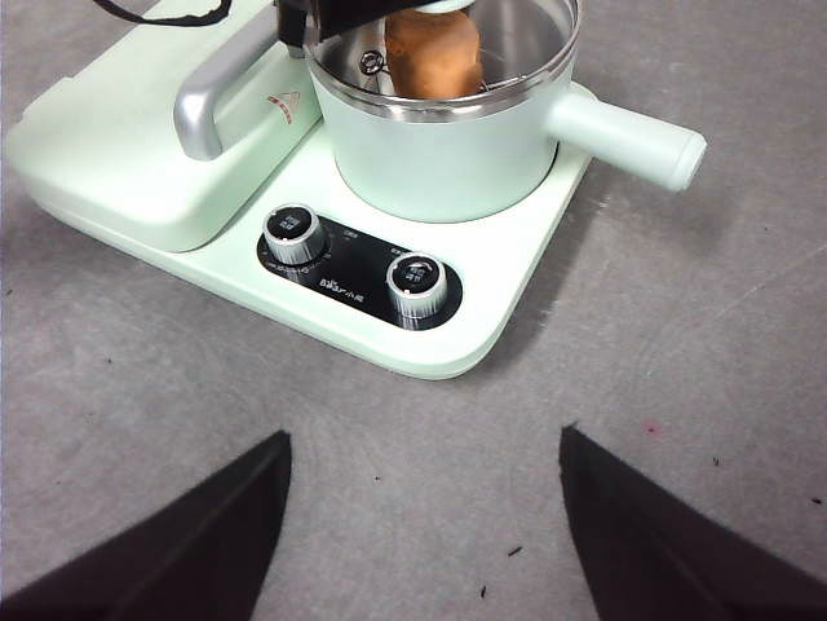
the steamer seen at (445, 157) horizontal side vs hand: right
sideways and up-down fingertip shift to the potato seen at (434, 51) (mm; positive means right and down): [6, -88]
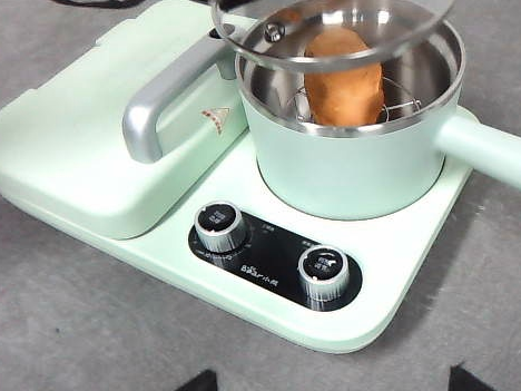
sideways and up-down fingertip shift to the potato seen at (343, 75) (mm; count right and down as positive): [7, -69]
